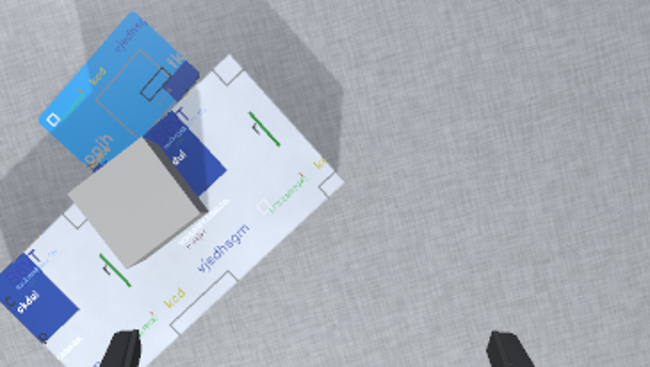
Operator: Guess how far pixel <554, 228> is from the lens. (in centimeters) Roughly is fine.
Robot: roughly 41 cm
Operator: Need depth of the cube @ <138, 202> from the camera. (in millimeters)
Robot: roughly 299 mm
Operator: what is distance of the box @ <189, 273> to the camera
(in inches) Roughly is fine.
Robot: roughly 14 in
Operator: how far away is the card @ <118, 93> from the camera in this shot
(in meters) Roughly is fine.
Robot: roughly 0.38 m
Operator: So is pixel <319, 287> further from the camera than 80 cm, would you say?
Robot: no
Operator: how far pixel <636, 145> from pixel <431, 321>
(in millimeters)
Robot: roughly 162 mm
